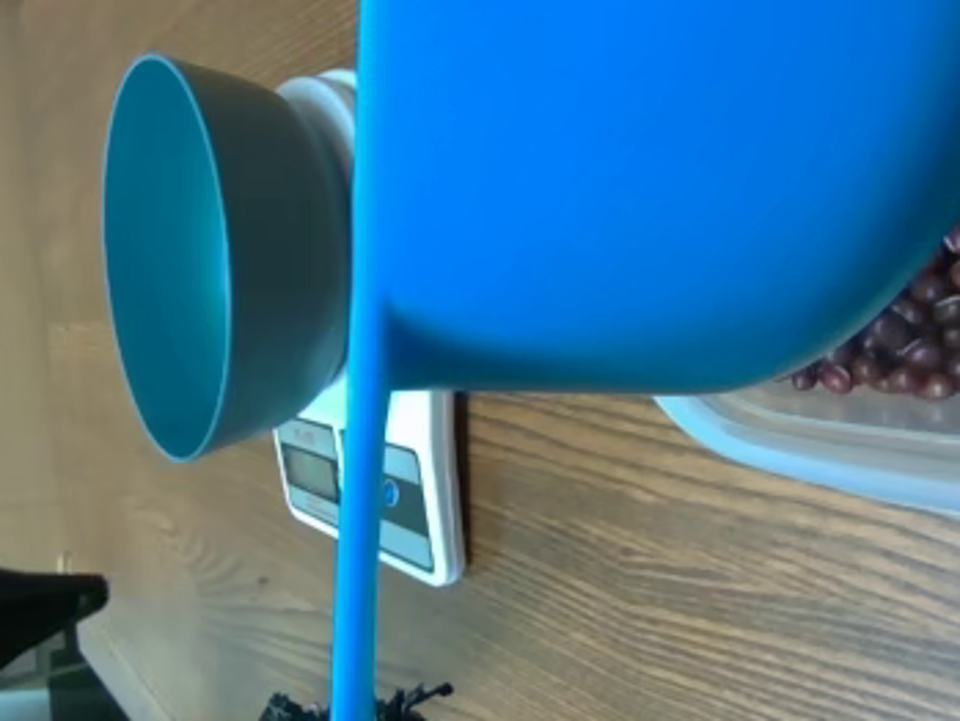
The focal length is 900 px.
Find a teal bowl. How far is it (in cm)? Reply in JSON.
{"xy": [185, 260], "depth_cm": 45.1}
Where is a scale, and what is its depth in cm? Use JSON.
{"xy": [422, 496], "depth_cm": 37.4}
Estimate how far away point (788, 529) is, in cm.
24.8
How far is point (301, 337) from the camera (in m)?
0.333
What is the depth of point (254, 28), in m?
0.512
